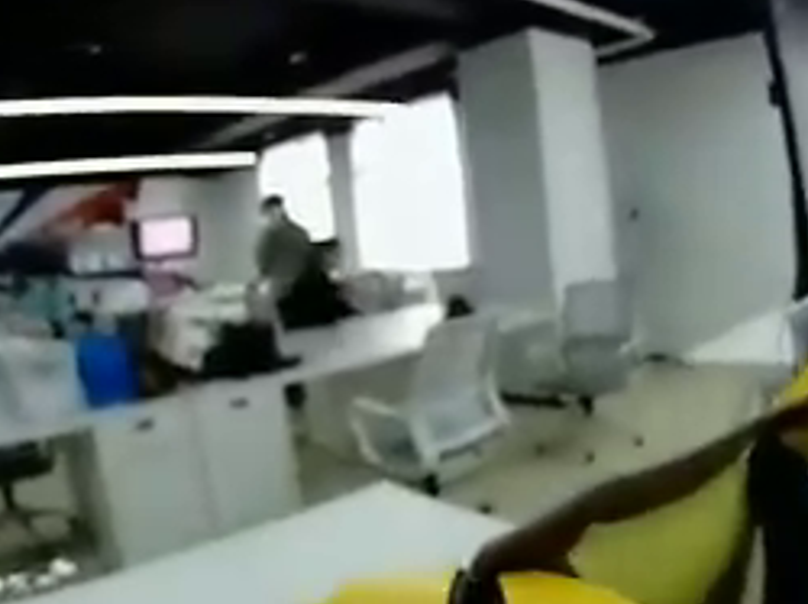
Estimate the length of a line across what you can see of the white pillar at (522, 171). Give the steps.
Physical size ≈ 101.1 cm
Edges: (468, 177), (607, 164)
Size in the image = √((607 - 468)² + (177 - 164)²) = 140 px
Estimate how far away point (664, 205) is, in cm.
521.4
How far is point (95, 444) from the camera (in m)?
2.120
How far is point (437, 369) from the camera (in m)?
2.658
